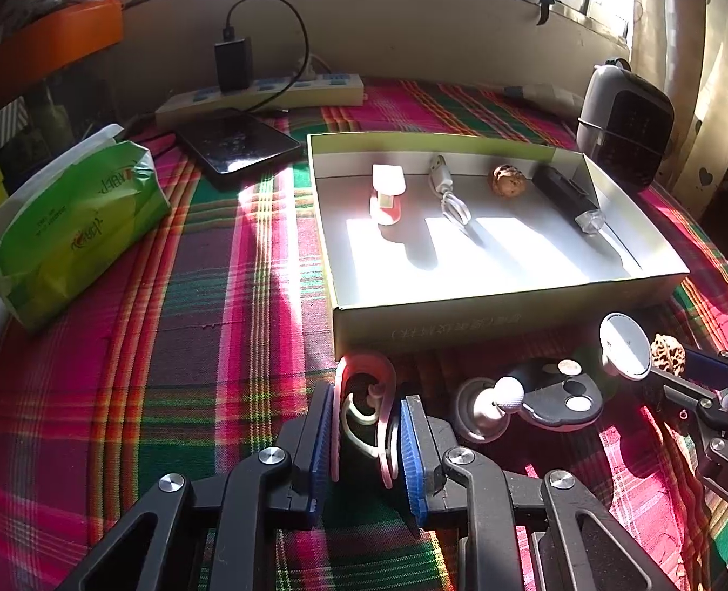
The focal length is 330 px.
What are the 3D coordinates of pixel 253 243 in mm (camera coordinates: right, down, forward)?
(-64, -30, 184)

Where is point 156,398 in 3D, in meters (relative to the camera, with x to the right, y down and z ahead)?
(-0.092, 0.044, 0.121)

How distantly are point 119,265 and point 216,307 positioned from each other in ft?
0.287

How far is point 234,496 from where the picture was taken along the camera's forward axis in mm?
61

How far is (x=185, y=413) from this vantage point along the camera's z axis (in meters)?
0.119

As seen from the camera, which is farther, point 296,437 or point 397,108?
point 397,108

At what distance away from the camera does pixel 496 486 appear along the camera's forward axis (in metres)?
0.064

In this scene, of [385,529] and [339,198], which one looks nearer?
[385,529]

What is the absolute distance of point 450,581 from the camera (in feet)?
0.272

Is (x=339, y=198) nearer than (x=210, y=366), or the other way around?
(x=210, y=366)

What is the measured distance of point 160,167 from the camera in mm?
249

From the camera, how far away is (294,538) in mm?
93

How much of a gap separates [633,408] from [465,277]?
12.1 centimetres

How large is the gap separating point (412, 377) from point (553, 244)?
144 millimetres

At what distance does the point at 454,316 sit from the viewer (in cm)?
12.4

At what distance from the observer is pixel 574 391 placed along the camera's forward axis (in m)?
0.110

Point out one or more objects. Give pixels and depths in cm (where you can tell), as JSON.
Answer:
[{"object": "pink clip", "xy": [387, 195], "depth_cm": 17.8}, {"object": "open box", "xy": [500, 313], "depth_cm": 12.8}, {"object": "white cable", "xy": [449, 195]}, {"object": "power strip", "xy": [263, 95], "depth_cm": 31.8}, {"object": "black flashlight", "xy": [565, 195], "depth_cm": 21.3}, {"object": "dark tablet", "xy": [238, 143], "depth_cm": 25.2}]

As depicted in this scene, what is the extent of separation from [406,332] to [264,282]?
3.14 inches
